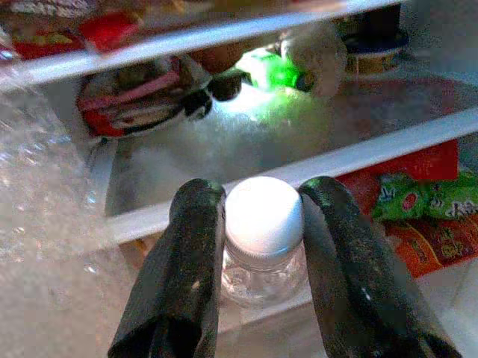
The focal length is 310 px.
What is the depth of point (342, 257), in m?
0.062
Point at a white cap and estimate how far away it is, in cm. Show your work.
Location: (264, 215)
Opposite edges: (263, 176), (266, 266)
Apparent size = √((266 − 263)² + (266 − 176)²) = 90 px
Physical size ≈ 2.8 cm
Distance = focal length × physical size ÷ apparent size = 310 × 2.8 ÷ 90 = 9.6 cm
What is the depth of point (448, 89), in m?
0.435
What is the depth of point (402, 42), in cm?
50.7
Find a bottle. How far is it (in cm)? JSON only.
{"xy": [264, 268], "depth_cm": 9.7}
